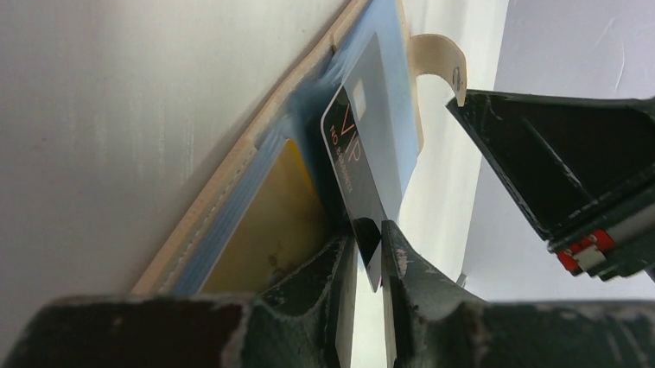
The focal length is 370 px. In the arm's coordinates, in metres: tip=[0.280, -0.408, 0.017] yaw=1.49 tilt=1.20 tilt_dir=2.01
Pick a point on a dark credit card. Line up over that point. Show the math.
Dark credit card: pixel (342, 138)
Where the gripper would land: (344, 222)
Offset right in the image ≈ -0.021 m
Offset up in the image ≈ 0.042 m
Image right, in the arm's axes = (cos(yaw), sin(yaw)) = (cos(1.49), sin(1.49)) = (0.081, 0.997)
Image up, in the arm's axes = (-sin(yaw), cos(yaw)) = (-0.997, 0.081)
Move = offset right × image right + offset up × image up = -0.021 × (0.081, 0.997) + 0.042 × (-0.997, 0.081) = (-0.044, -0.018) m
New position = tip + move = (0.280, -0.408) + (-0.044, -0.018) = (0.236, -0.426) m
Length of the move = √((-0.044)² + (-0.018)²) = 0.048 m
Lined up before the move (within 0.02 m)? 0.048 ≥ 0.02, so no
